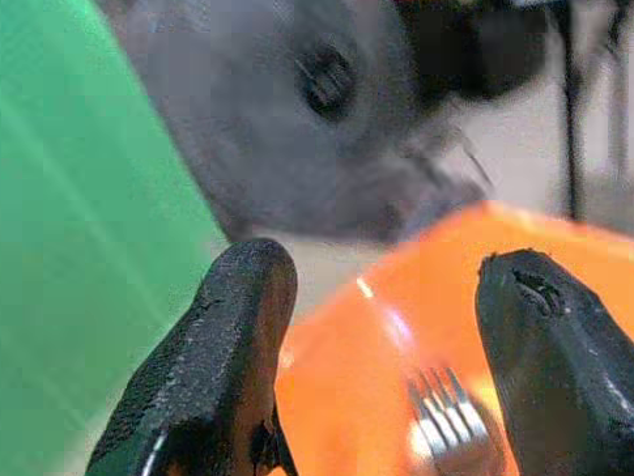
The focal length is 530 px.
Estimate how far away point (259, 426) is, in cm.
7.4
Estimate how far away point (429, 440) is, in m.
0.21
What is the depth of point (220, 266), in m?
0.09
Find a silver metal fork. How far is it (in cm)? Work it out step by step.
Position in the image: (454, 426)
Endpoints: (437, 469), (496, 440)
Size in the image = √((496 - 437)² + (469 - 440)²) = 66 px
Physical size ≈ 2.5 cm
Depth = focal length · physical size / size in the image = 530 · 2.5 / 66 = 20.1 cm
